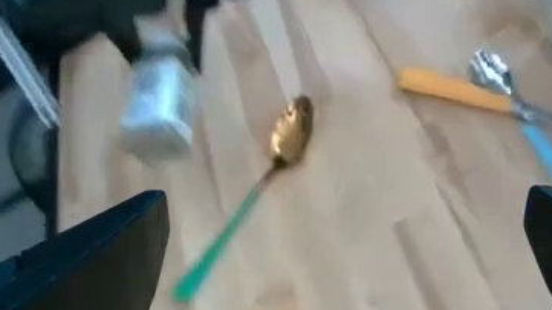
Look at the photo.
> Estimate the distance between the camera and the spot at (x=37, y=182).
The depth is 59.5 centimetres.
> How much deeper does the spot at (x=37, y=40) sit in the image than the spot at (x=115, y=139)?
My estimate is 9.8 centimetres.
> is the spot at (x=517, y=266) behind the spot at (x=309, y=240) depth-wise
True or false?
false
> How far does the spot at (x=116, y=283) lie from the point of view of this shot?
It's about 8.6 centimetres away.
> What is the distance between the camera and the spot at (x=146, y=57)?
43.0 centimetres, roughly.
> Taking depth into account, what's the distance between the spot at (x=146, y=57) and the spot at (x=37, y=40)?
Around 30.7 centimetres.
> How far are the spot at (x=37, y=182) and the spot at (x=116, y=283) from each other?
My estimate is 56.6 centimetres.
